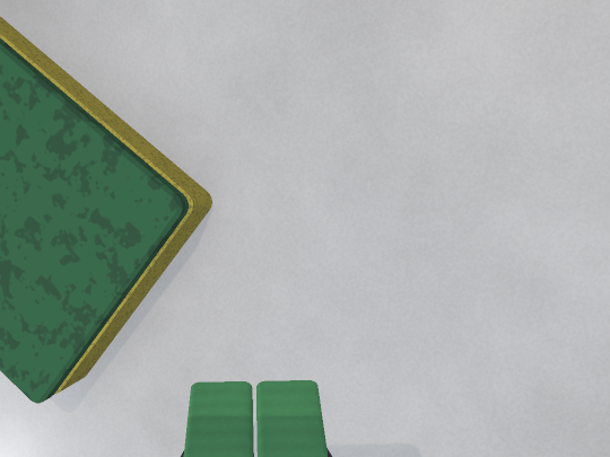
Would the point at [494, 119] be more than 400 mm from the camera in this shot?
=> no
For this image, determine the depth of the point at [307, 371]. Give it in mm. No need to be exact.
=> ~176 mm
Can you tell how far the point at [228, 15] is from the camera, in mm? No need to be exact.
=> ~171 mm
Which of the two, the point at [131, 402] or the point at [496, 44], is further from the camera?
=> the point at [131, 402]
How much distance lies between the point at [77, 60] and the point at [228, 15], point to point, in mm? No need to be exact.
=> ~48 mm
How much distance separates the camera from the point at [77, 60], in mm? No need to be exact.
=> ~181 mm
What depth would a depth sensor at the camera report for the point at [311, 9], in mm? No need to be exact.
=> ~166 mm
Using depth, how far is the point at [496, 44] from the point at [311, 9], in mm? No need to be exact.
=> ~47 mm
